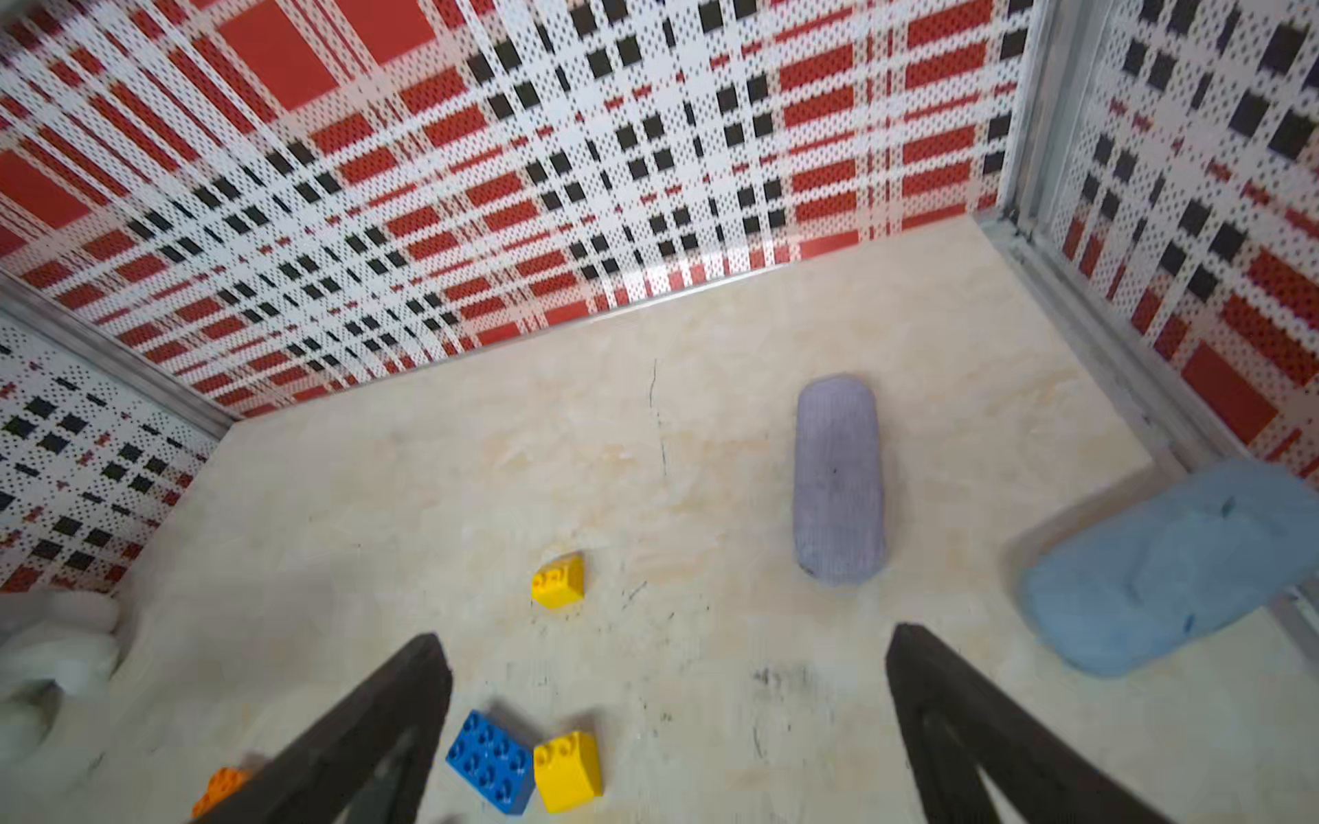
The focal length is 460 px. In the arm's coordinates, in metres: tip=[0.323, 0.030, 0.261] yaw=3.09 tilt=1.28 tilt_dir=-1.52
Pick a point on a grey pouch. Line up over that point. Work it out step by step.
Grey pouch: pixel (839, 478)
Where the gripper would land: below the picture
Offset right in the picture ≈ 0.066 m
Offset up in the picture ≈ 0.170 m
Picture right, in the arm's axes = (cos(yaw), sin(yaw)) = (cos(3.09), sin(3.09)) = (-0.999, 0.052)
Picture up, in the arm's axes = (-sin(yaw), cos(yaw)) = (-0.052, -0.999)
Move = offset right × picture right + offset up × picture up = 0.066 × (-0.999, 0.052) + 0.170 × (-0.052, -0.999) = (-0.075, -0.166) m
New position = tip + move = (0.323, 0.030) + (-0.075, -0.166) = (0.248, -0.136) m
Distance to move = √((-0.075)² + (-0.166)²) = 0.182 m
Already lined up (within 0.02 m)? 0.182 ≥ 0.02, so no
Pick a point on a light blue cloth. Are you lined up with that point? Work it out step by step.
Light blue cloth: pixel (1170, 570)
Where the gripper would land: below the picture
Offset right in the picture ≈ 0.215 m
Offset up in the picture ≈ 0.087 m
Picture right, in the arm's axes = (cos(yaw), sin(yaw)) = (cos(3.09), sin(3.09)) = (-0.999, 0.052)
Picture up, in the arm's axes = (-sin(yaw), cos(yaw)) = (-0.052, -0.999)
Move = offset right × picture right + offset up × picture up = 0.215 × (-0.999, 0.052) + 0.087 × (-0.052, -0.999) = (-0.219, -0.076) m
New position = tip + move = (0.323, 0.030) + (-0.219, -0.076) = (0.104, -0.046) m
Distance to move = √((-0.219)² + (-0.076)²) = 0.232 m
Lined up (within 0.02 m)? 0.232 ≥ 0.02, so no
